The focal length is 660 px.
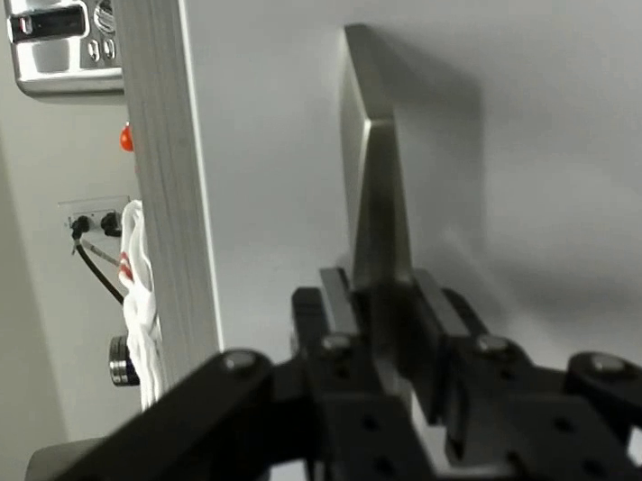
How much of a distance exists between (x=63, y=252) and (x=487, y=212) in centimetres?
90.7

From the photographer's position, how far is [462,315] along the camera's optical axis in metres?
0.148

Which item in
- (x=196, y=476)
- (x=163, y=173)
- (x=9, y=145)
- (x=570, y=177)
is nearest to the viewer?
(x=196, y=476)

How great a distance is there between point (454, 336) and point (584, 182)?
0.252 ft

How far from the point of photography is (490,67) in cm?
17.8

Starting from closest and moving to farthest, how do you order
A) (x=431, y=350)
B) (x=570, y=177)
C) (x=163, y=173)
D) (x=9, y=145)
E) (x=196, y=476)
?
(x=196, y=476) < (x=431, y=350) < (x=570, y=177) < (x=163, y=173) < (x=9, y=145)

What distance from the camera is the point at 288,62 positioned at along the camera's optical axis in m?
0.176

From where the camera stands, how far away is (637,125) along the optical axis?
0.183 meters

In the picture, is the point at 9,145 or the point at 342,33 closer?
the point at 342,33

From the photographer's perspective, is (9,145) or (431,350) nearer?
(431,350)

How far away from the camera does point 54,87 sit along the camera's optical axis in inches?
25.73

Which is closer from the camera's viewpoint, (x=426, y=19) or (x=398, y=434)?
(x=398, y=434)

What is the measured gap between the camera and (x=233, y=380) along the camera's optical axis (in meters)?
0.114

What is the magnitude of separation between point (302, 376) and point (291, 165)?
0.250 feet

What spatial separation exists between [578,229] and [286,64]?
0.093m

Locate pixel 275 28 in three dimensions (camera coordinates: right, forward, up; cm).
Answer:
(-1.2, 17.3, 5.6)

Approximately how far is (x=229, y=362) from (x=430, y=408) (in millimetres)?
48

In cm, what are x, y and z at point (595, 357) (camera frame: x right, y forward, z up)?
(5.0, 12.8, -2.1)

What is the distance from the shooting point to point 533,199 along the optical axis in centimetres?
19.0

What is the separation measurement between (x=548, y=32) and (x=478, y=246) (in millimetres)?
59

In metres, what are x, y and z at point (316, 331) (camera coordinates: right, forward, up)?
(-0.001, 0.147, -0.020)

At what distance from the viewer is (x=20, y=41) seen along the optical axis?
0.636 m

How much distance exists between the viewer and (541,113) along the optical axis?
0.597 feet
